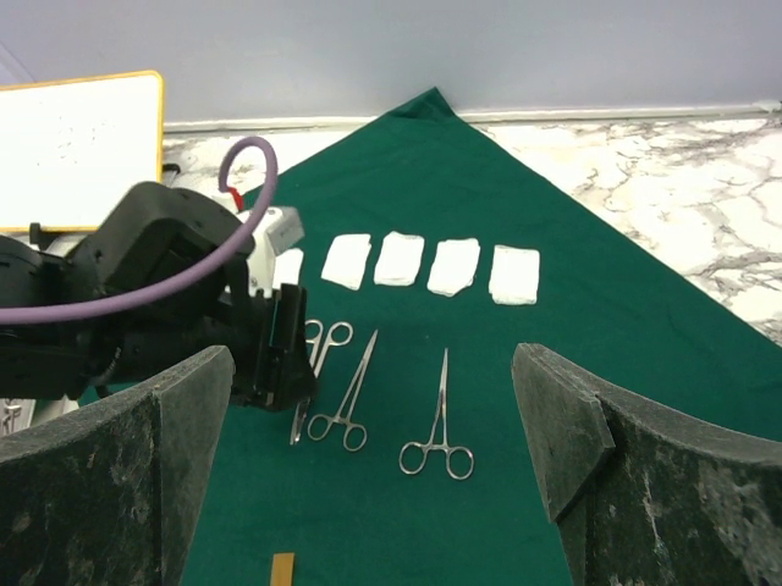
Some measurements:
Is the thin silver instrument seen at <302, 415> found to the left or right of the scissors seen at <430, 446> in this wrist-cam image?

Left

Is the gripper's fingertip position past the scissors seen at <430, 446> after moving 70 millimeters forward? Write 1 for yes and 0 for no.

0

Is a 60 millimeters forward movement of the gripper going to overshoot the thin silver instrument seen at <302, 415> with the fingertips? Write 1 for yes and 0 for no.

0

